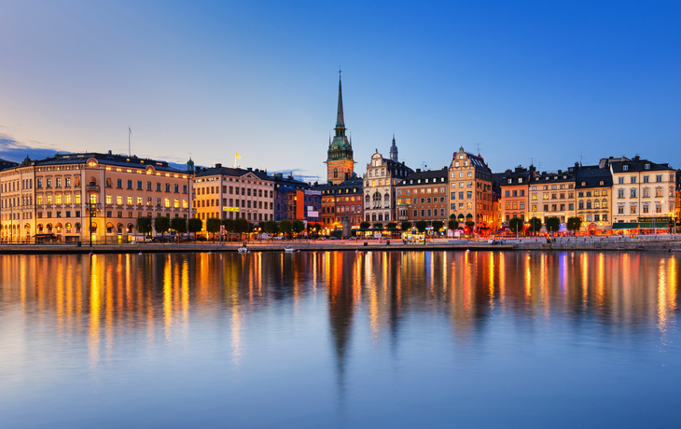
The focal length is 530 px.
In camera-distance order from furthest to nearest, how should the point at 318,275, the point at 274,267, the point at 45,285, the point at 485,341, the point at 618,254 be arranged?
the point at 618,254 → the point at 274,267 → the point at 318,275 → the point at 45,285 → the point at 485,341

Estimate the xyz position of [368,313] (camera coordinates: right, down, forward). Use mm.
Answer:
(1200, 4192, 22266)

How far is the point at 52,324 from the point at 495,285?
24.7 meters

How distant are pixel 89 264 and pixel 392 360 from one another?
1969 inches

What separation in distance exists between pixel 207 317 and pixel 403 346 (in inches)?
358

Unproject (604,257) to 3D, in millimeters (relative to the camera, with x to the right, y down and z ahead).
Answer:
(33544, 5502, 66938)

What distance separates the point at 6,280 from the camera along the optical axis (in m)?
38.7

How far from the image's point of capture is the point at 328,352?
15617 millimetres

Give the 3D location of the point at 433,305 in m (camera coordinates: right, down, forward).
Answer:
(4.37, 4.28, 24.86)

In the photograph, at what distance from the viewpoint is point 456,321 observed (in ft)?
66.9

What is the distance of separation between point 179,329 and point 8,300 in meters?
14.0

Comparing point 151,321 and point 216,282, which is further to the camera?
point 216,282

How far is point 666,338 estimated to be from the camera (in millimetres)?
17188

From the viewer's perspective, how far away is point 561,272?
144 ft

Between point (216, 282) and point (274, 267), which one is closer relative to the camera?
point (216, 282)

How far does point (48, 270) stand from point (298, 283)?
25.4 meters

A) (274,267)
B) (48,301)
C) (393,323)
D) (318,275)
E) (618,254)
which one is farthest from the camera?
(618,254)

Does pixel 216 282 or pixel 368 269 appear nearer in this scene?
pixel 216 282

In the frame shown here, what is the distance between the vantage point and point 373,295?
28.8 meters

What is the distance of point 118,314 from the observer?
2231 centimetres

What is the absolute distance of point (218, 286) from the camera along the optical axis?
33.2 metres

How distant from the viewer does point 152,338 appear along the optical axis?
17.4 metres

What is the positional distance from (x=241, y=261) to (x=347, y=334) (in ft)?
143
